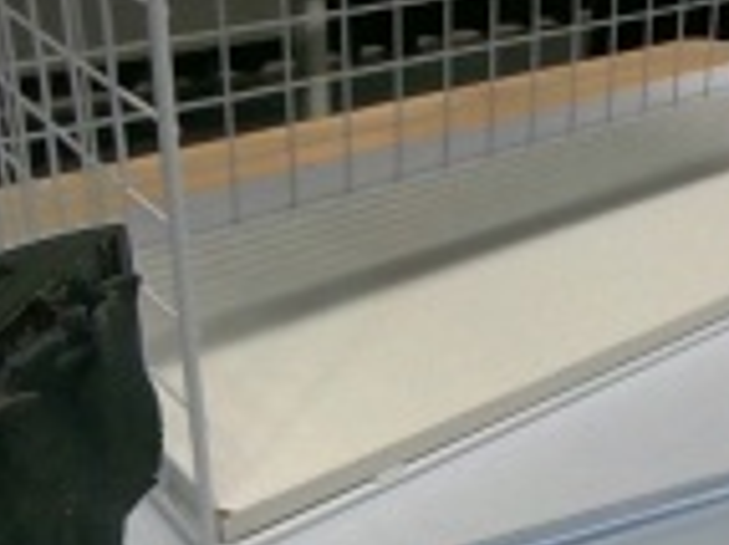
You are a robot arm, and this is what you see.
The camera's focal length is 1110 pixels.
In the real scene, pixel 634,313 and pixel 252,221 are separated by 6.4 in, point to point.
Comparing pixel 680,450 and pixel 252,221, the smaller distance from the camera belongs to pixel 680,450.
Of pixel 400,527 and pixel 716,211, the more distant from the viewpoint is pixel 716,211.
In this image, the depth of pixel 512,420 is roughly 14.0 in.
